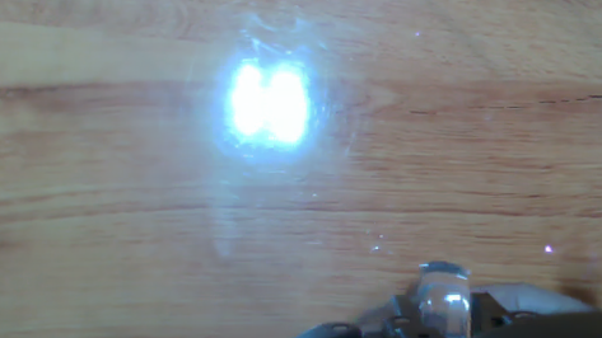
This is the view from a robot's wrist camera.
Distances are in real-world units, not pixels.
What's the straight distance from point x=311, y=220 over to point x=476, y=149?
Answer: 4 in.
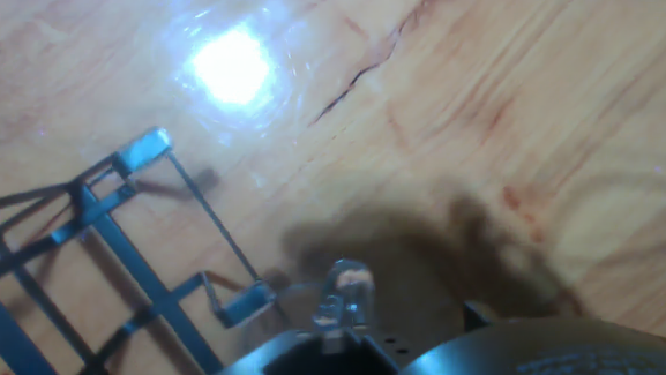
What's the straight distance from point x=247, y=14 over to point x=291, y=22?
Answer: 1 in.
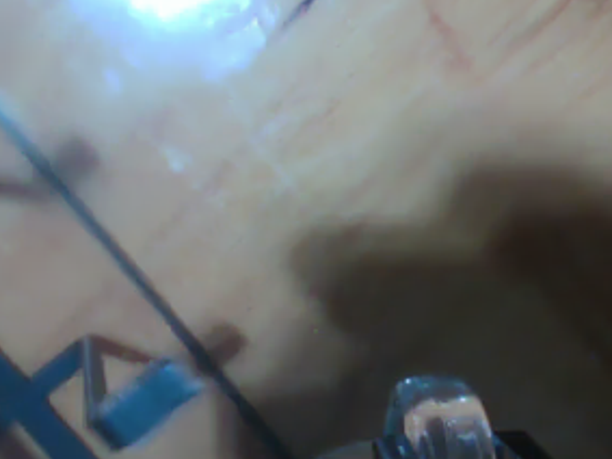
What's the straight distance from point x=295, y=115 over to point x=483, y=83?
Answer: 3 in.
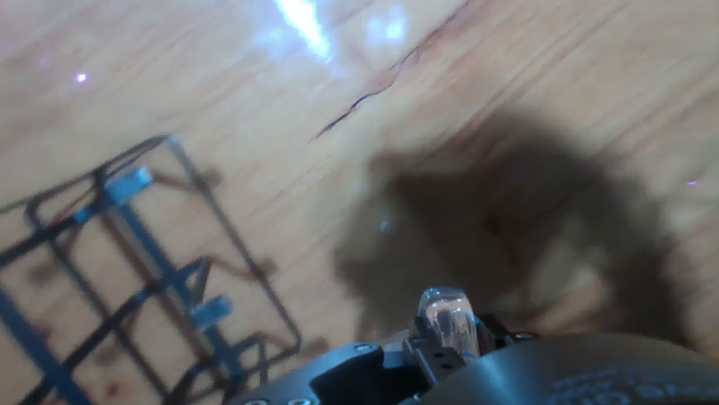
What's the straight distance from point x=526, y=59 over to point x=447, y=241?
Answer: 6 in.
